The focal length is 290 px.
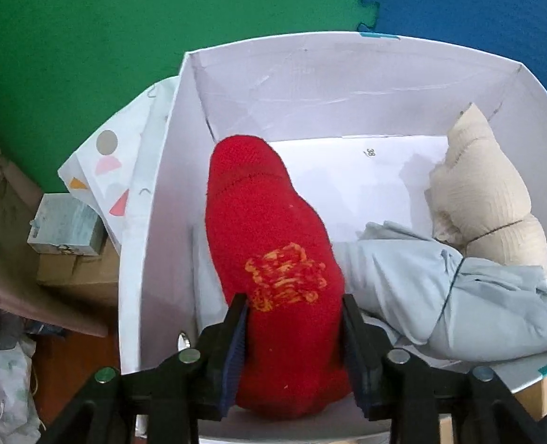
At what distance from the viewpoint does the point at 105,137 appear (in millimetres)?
323

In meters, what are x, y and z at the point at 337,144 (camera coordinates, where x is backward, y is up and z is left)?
(-0.269, 0.075, -0.061)

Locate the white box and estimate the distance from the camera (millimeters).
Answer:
(155,238), 128 millimeters

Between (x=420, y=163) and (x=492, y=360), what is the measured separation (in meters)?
0.196

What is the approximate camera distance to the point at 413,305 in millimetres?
144

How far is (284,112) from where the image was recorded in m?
0.243

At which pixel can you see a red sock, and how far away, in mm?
[271, 256], 105 mm

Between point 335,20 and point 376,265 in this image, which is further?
point 335,20

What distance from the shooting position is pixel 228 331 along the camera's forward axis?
8.7 cm

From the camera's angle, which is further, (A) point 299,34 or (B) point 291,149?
(B) point 291,149

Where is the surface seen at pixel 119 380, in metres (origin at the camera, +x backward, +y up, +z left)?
(-0.065, -0.044, 0.044)

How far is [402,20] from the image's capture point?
0.993ft

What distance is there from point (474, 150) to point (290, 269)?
0.172 m

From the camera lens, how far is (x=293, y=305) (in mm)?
97

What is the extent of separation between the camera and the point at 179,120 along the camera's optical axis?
165 mm

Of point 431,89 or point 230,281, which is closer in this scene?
point 230,281

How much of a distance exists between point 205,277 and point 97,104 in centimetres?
39.6

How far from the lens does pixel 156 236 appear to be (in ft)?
0.423

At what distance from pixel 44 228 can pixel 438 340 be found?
0.686 m
